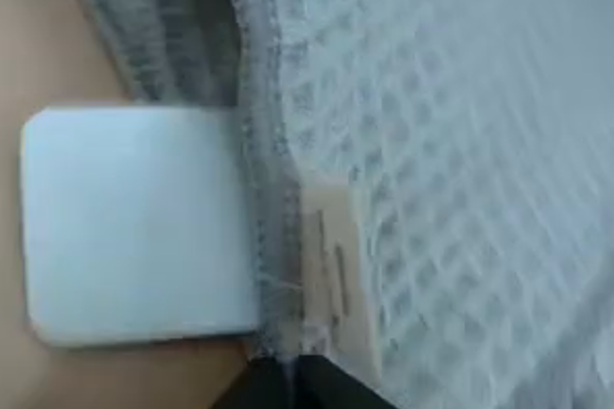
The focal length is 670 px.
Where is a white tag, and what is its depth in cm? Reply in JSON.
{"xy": [337, 312], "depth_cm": 11.4}
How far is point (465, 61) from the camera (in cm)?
15.1
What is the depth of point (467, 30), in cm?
15.4
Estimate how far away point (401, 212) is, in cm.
13.1
